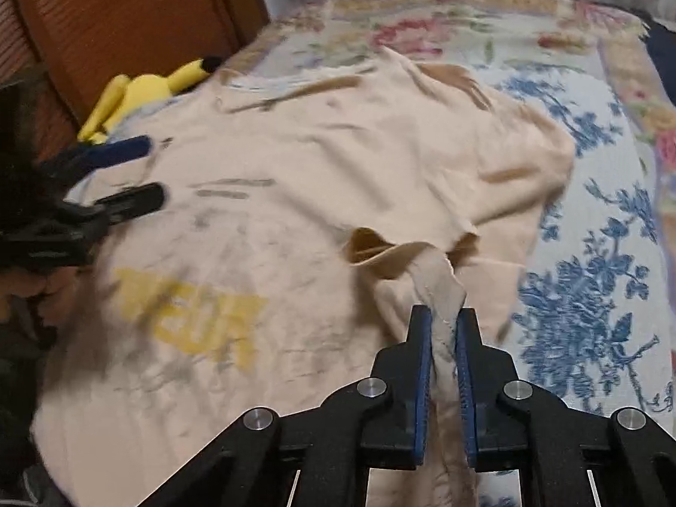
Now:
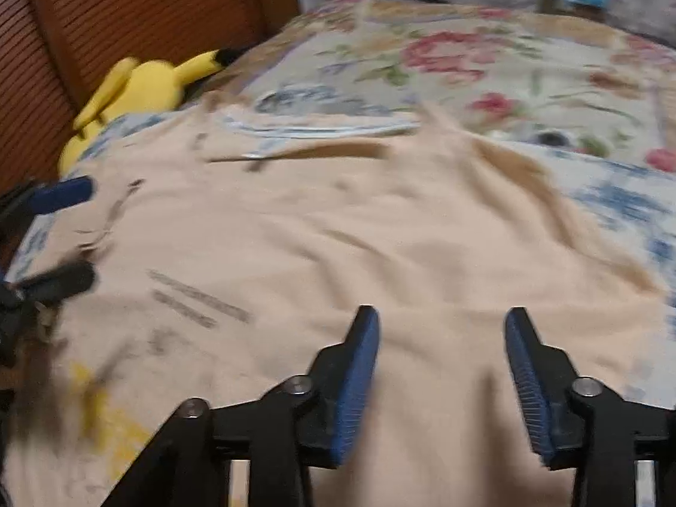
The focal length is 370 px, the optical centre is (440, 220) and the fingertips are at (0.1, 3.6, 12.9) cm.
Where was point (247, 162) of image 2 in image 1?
[259, 107]
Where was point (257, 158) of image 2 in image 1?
[266, 100]
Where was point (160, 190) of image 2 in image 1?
[189, 138]
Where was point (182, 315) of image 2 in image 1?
[220, 198]
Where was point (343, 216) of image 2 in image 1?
[334, 118]
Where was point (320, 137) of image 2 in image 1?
[311, 81]
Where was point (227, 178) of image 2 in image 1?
[244, 118]
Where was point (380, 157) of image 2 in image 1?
[357, 85]
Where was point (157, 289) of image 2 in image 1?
[198, 189]
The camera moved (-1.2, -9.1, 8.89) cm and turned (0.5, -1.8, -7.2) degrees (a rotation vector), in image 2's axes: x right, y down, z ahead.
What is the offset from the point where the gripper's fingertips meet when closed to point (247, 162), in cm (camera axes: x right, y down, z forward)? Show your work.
Same point in image 1: (259, 107)
Lens distortion: too large to triangulate
Depth by eye: about 25.1 cm
Right of the camera: about -14.6 cm
Down from the camera: about -4.4 cm
From the fingertips = (right, down, depth) - fingertips = (-14.6, -4.4, 25.1) - (0.1, 3.6, 12.9) = (-14.7, -8.0, 12.2) cm
Between the fingers? no
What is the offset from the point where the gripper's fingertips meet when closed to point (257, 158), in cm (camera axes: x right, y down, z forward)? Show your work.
Same point in image 1: (266, 100)
Lens distortion: too large to triangulate
Depth by eye: about 25.1 cm
Right of the camera: about -13.8 cm
Down from the camera: about -4.7 cm
From the fingertips = (right, down, depth) - fingertips = (-13.8, -4.7, 25.1) - (0.1, 3.6, 12.9) = (-13.9, -8.3, 12.2) cm
Between the fingers? no
